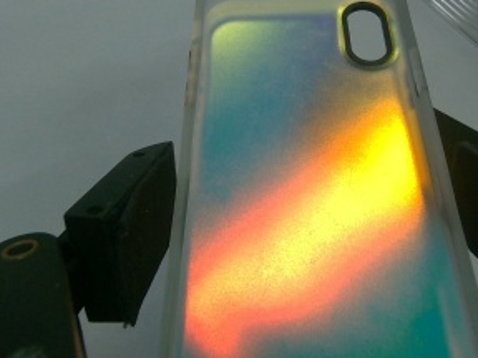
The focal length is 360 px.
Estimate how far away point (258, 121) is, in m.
0.09
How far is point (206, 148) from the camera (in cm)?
8.9
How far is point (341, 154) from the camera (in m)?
0.09
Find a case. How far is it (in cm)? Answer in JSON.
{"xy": [314, 209], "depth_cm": 8.1}
